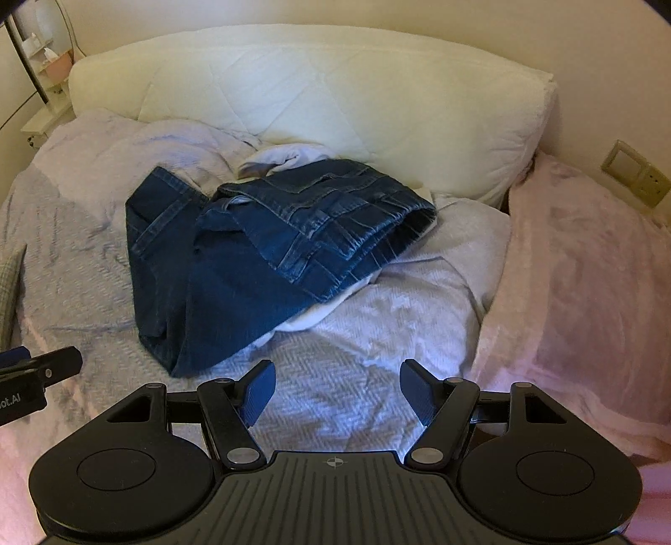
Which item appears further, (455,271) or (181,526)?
(455,271)

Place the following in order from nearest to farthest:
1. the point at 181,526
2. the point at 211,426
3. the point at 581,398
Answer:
the point at 181,526 → the point at 211,426 → the point at 581,398

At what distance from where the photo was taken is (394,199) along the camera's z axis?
0.349 meters

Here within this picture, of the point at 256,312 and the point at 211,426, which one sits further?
the point at 256,312

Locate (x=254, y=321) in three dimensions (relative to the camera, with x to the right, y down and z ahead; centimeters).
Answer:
(-8.9, 3.2, 36.8)

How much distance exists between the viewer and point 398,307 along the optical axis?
1.246ft

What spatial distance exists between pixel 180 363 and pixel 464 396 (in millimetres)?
358

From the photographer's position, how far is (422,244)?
1.273 ft

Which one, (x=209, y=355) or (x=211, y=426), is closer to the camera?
(x=211, y=426)

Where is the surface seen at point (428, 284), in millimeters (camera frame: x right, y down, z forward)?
(127, -14, 384)

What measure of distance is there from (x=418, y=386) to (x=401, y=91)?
0.413m

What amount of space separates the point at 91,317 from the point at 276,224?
0.387m

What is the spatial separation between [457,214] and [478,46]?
1.011ft

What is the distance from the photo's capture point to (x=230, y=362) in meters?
0.378

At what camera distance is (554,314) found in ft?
0.969

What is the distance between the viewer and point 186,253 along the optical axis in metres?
0.390

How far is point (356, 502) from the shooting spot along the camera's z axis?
46 mm

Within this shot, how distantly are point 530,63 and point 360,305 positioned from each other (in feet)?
1.607

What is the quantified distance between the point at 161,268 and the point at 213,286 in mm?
111

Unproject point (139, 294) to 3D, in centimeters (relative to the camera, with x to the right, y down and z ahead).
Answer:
(-29.4, -0.1, 42.4)

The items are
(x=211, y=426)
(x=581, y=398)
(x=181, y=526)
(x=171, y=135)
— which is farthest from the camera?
(x=171, y=135)

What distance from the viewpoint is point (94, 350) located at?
1.370 ft

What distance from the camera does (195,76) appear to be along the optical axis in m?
0.475
